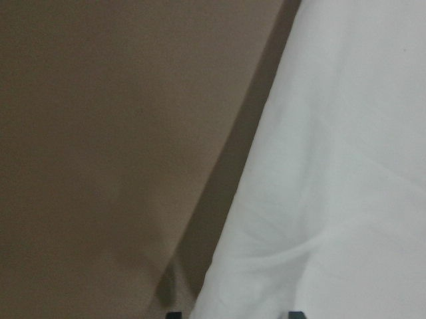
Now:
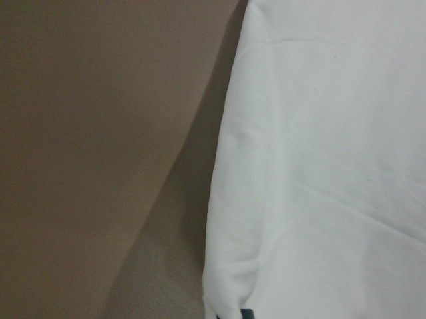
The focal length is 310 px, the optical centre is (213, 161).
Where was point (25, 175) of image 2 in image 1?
[50, 154]
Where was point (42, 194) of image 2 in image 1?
[69, 177]
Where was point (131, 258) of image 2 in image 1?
[173, 257]
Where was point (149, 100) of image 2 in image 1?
[197, 64]
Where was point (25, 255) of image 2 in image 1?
[49, 250]
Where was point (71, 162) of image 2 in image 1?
[104, 139]
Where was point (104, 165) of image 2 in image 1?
[143, 144]
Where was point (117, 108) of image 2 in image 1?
[159, 74]
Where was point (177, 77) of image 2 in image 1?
[231, 36]
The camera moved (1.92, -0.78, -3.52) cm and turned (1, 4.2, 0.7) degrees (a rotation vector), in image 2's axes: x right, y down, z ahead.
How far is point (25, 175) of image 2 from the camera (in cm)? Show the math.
Same point in image 1: (50, 154)
Lens distortion: small
Corrected for the turn = (50, 154) rotated by (-1, -4.2, -0.7) degrees = (20, 161)
Shift in y = 161 - 175 = -14 px
Pixels from centre = 161 - 161 = 0 px
Depth = (focal length * move down - pixels from centre * move ahead) / shift = (310 * (-0.78) - 0 * (-3.52)) / (-14) = (-241.8 - 0) / (-14) = -241.8 / (-14) = 17.3 cm
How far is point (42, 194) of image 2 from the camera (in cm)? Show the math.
Same point in image 1: (69, 177)
Lens distortion: small
Corrected for the turn = (69, 177) rotated by (-1, -4.2, -0.7) degrees = (40, 185)
Shift in y = 185 - 194 = -9 px, too small to triangulate
Depth ≈ 17.4 cm
